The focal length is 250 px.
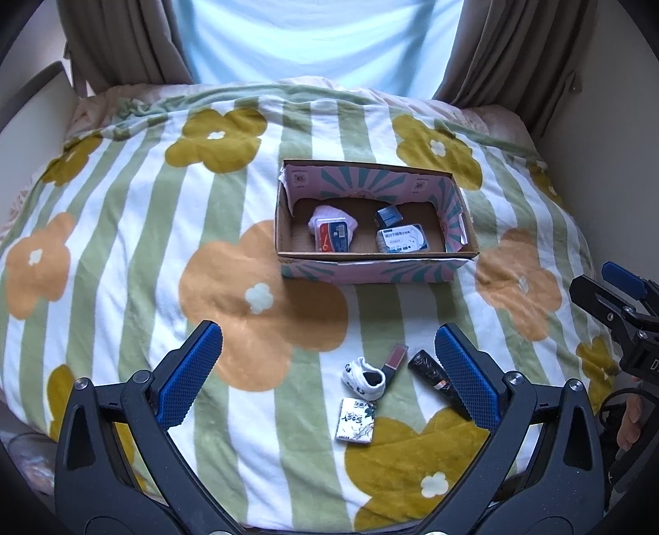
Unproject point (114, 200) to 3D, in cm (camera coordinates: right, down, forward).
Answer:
(-47.9, -11.6, 40.4)

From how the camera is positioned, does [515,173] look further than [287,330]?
Yes

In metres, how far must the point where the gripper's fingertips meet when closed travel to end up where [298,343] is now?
0.261

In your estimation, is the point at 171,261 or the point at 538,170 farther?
the point at 538,170

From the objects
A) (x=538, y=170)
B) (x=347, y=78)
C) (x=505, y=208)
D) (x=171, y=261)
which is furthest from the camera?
(x=347, y=78)

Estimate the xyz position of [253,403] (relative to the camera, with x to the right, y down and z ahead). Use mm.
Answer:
(-105, 208, 295)

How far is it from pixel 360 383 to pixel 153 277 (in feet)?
1.228

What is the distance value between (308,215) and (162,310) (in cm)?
31.2

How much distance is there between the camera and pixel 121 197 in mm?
410

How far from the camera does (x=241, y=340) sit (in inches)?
13.76

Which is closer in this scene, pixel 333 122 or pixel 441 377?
pixel 441 377

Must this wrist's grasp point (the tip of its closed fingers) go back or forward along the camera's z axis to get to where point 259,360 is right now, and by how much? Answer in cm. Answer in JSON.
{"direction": "forward", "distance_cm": 20.6}

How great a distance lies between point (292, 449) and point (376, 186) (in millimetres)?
451

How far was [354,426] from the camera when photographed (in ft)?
0.905

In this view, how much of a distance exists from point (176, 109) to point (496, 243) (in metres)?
0.963

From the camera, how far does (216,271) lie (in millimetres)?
394

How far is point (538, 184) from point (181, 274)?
3.511ft

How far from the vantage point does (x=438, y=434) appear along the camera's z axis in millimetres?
281

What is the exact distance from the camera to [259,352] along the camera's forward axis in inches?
13.54

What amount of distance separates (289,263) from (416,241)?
22.8cm

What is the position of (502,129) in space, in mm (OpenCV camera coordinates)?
(639, -460, 702)

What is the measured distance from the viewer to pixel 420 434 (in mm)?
283

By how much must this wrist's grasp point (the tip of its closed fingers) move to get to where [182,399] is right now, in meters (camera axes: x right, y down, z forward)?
(-0.054, 0.019, -0.060)

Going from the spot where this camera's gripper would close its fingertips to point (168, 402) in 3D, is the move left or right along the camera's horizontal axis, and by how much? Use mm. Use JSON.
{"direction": "left", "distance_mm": 54}

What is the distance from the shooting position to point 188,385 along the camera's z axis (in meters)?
0.076

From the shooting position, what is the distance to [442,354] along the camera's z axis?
0.330ft

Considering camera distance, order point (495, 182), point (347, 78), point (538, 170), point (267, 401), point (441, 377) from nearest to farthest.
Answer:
point (267, 401)
point (441, 377)
point (495, 182)
point (538, 170)
point (347, 78)
